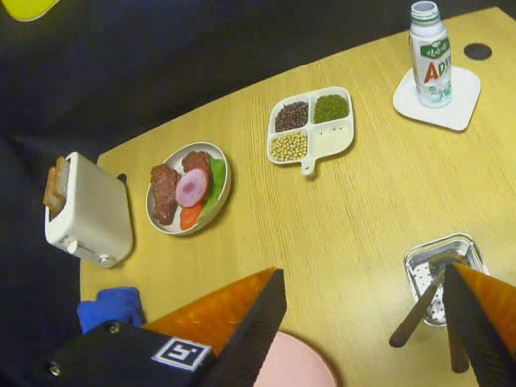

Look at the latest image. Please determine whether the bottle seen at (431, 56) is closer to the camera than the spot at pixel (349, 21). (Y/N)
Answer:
Y
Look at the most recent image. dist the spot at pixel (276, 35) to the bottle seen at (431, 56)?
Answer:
approx 37.2 centimetres
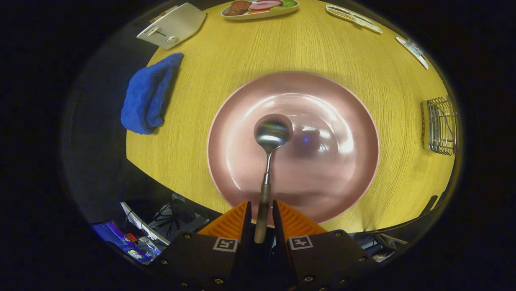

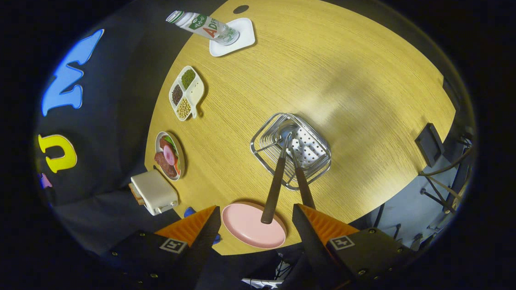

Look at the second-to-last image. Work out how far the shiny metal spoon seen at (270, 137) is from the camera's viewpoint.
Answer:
Maybe 13.9 centimetres.
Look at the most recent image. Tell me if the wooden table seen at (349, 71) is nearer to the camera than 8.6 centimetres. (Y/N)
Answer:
N
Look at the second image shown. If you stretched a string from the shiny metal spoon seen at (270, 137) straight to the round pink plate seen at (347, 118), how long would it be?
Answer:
9.2 centimetres
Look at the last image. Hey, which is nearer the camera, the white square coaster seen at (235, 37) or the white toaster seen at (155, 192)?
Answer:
Closer: the white square coaster
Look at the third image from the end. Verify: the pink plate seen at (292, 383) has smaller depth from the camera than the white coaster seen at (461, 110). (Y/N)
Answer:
Y
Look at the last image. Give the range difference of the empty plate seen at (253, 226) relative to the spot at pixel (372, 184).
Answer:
15.4 centimetres behind.
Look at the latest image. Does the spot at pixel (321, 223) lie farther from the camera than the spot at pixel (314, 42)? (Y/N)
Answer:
N
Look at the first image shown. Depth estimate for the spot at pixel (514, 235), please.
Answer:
About 31.1 centimetres.
